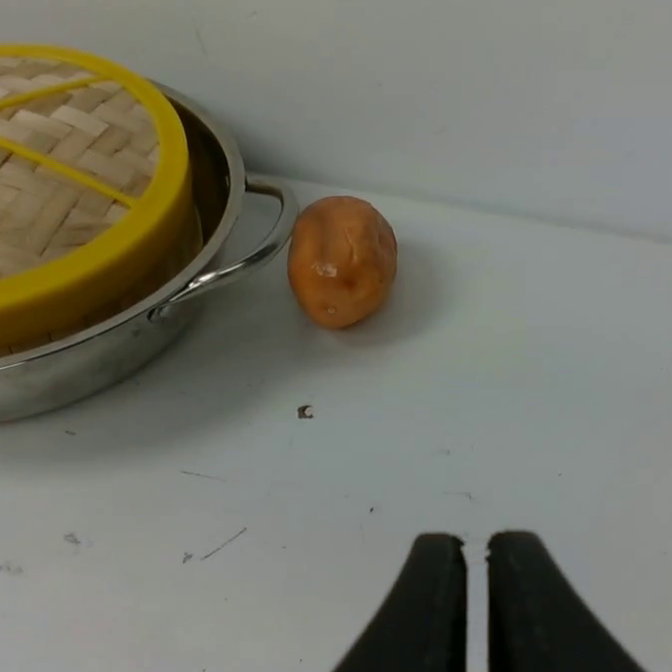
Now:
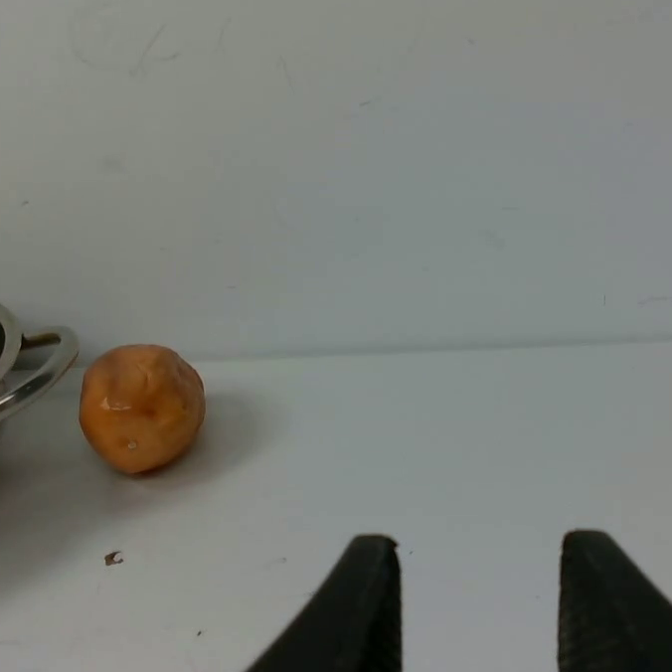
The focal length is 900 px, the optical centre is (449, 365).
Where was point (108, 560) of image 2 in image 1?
[301, 412]
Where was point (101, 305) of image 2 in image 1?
[310, 124]
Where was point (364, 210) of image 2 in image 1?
[587, 88]
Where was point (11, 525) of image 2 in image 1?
[219, 353]
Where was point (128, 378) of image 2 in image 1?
[337, 246]
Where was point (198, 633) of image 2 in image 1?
[370, 510]
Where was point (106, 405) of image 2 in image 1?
[315, 269]
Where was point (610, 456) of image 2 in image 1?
out of view
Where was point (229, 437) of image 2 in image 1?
[412, 299]
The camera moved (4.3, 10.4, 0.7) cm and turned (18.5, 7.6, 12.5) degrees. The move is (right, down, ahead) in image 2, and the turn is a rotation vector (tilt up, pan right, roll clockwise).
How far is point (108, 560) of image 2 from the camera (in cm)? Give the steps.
Same point in image 1: (301, 412)
Lens distortion: small
Without the rotation = (301, 412) rotated by (-18.5, -7.6, -12.5) degrees = (207, 774)
Disparity in y = 774 - 560 = 214 px
Pixels from centre = 774 - 365 = 409 px
Depth = (focal length * move down - pixels from centre * move ahead) / disparity = (900 * 10.4 - 409 * 0.7) / 214 = (9360 - 286.3) / 214 = 9073.7 / 214 = 42.4 cm
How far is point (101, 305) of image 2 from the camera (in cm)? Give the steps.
Same point in image 1: (310, 124)
Lens distortion: small
Without the rotation = (310, 124) rotated by (-18.5, -7.6, -12.5) degrees = (172, 464)
Disparity in y = 464 - 305 = 159 px
Pixels from centre = 464 - 365 = 99 px
Depth = (focal length * move down - pixels from centre * move ahead) / disparity = (900 * 10.4 - 99 * 0.7) / 159 = (9360 - 69.3) / 159 = 9290.7 / 159 = 58.4 cm
